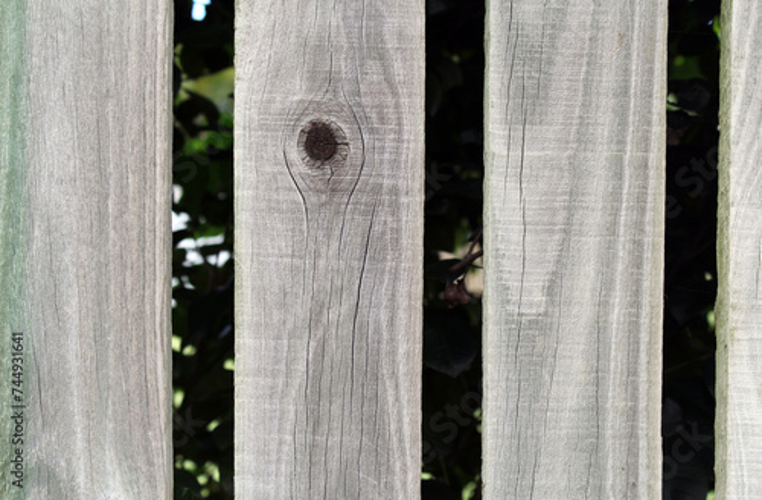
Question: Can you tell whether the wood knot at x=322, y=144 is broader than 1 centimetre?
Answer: yes

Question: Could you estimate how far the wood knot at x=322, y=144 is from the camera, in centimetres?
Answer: 50.0 centimetres

